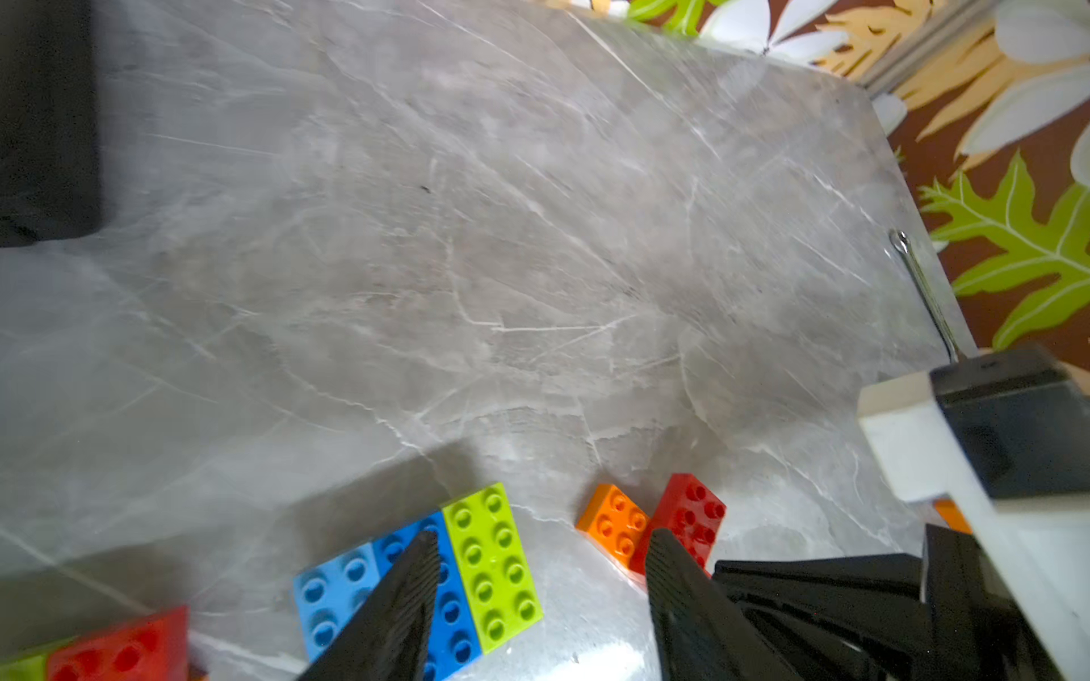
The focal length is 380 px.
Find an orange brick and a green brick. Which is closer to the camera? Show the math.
Orange brick: pixel (611, 523), depth ~ 22.9 cm
Green brick: pixel (501, 594), depth ~ 18.3 cm
Comparison: 18.3 < 22.9
Closer: green brick
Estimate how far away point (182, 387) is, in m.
0.19
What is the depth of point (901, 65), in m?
0.56
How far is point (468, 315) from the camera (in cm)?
25.6
